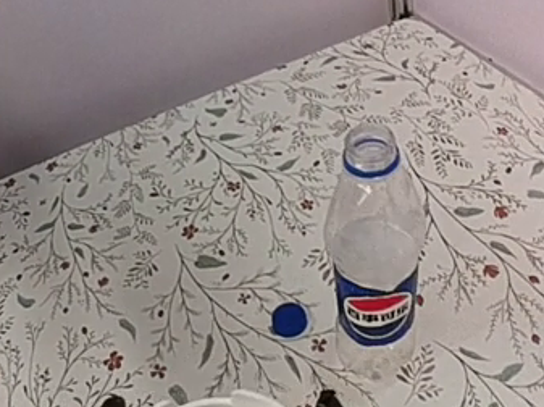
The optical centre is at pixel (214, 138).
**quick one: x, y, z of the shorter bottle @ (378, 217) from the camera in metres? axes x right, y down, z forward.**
(0.088, 0.043, 0.284)

